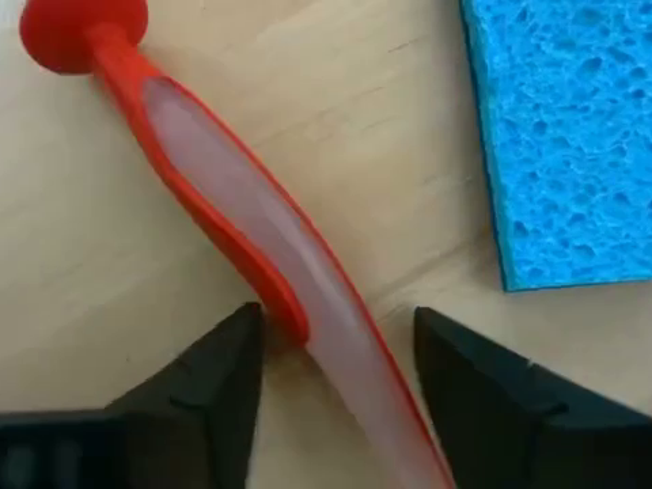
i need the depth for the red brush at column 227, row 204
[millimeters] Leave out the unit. 92
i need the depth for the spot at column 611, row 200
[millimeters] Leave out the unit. 99
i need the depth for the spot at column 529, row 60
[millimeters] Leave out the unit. 103
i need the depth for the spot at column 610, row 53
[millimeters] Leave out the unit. 100
